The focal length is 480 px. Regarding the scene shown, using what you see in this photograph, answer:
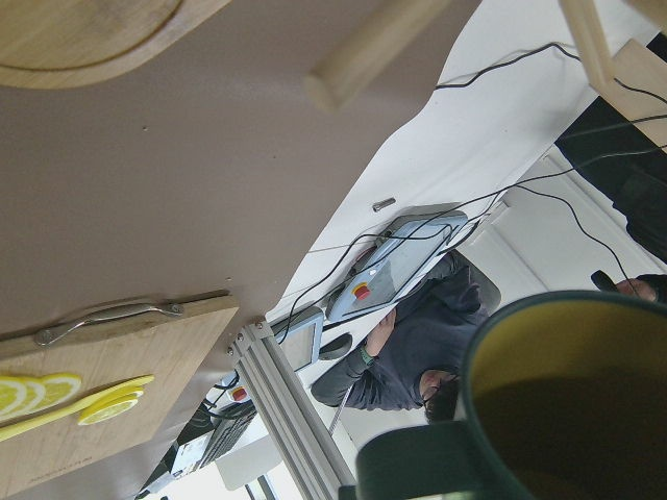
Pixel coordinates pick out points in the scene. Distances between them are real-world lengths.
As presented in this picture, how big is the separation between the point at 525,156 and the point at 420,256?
0.948 ft

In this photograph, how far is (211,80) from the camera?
26.9 cm

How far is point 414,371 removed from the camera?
1.559 meters

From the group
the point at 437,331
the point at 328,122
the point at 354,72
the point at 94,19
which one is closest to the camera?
the point at 354,72

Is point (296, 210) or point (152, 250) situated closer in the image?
point (152, 250)

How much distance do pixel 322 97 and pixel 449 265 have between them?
1441 mm

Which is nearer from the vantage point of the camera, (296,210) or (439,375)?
(296,210)

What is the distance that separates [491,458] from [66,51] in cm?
22.2

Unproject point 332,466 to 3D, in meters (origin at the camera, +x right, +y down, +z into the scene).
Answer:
(-0.001, 0.220, 0.500)

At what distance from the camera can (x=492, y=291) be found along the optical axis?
1610mm

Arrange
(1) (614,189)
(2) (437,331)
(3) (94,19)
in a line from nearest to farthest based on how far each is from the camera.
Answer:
(3) (94,19) < (1) (614,189) < (2) (437,331)

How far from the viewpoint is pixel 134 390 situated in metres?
0.486

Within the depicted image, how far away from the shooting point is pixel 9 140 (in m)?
0.232

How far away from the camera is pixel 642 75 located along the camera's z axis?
29.83 inches

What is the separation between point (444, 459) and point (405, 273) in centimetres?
93.2

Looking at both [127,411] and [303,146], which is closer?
[303,146]

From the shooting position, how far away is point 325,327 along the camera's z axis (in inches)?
43.05

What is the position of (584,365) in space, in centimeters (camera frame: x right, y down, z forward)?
(7.9, 3.5, 15.3)

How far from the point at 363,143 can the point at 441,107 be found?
0.912 ft

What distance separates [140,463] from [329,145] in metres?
0.684

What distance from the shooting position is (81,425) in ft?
1.610

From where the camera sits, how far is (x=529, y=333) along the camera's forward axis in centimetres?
14.7

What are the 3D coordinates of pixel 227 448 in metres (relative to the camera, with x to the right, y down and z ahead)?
(-0.332, 0.612, 1.514)
